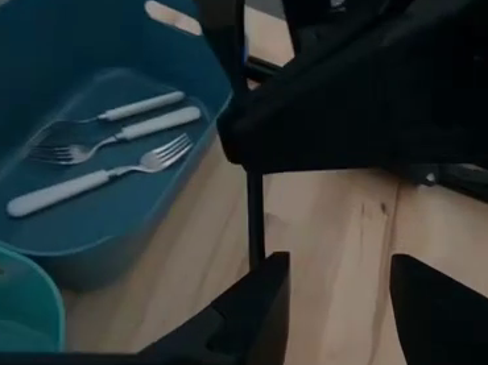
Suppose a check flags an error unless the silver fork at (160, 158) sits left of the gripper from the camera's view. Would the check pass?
yes
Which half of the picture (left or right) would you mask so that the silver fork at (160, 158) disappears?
left
